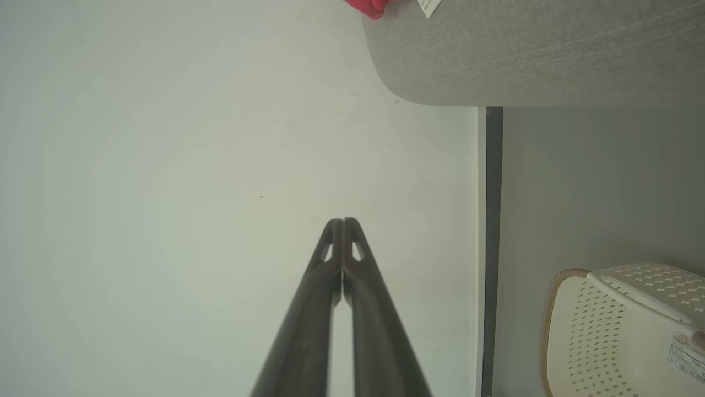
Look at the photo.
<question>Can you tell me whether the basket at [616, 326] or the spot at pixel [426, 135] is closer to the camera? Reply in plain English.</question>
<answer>When the basket at [616, 326] and the spot at pixel [426, 135] are compared by distance to the camera, the closer is the basket at [616, 326].</answer>
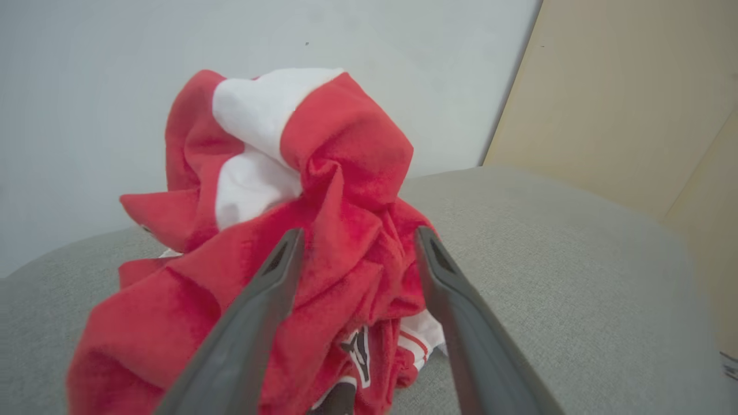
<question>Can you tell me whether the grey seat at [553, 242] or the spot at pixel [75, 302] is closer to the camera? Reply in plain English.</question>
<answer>When the grey seat at [553, 242] and the spot at pixel [75, 302] are compared by distance to the camera, the closer is the spot at pixel [75, 302].</answer>
